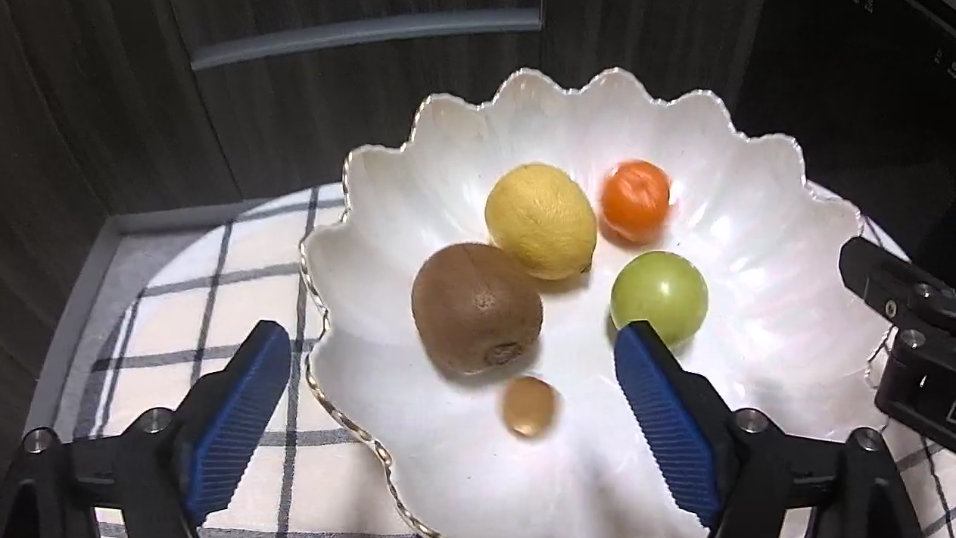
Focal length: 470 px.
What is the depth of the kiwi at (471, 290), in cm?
20.7
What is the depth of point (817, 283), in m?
0.195
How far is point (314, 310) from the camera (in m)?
0.254
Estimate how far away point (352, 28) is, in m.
0.684
